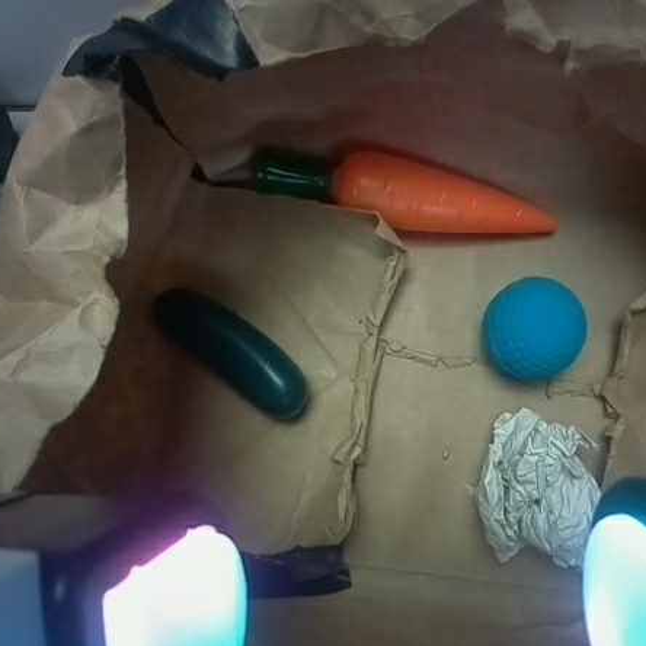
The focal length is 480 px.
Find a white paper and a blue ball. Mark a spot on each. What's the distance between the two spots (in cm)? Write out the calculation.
White paper: pixel (540, 485), depth ≈ 16.8 cm
Blue ball: pixel (534, 329), depth ≈ 17.4 cm
Gap in the image plane ≈ 5.5 cm
Depth gap = 17.4 − 16.8 = 0.6 cm
Distance = √(gap in the image plane² + depth gap²) = √(5.5² + 0.6²) = 5.5 cm
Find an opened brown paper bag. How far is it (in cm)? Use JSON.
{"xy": [54, 291], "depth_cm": 10.1}
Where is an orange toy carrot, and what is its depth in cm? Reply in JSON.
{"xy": [440, 194], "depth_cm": 19.3}
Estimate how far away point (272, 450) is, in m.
0.198
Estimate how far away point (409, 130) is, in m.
0.187
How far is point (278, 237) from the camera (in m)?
0.204
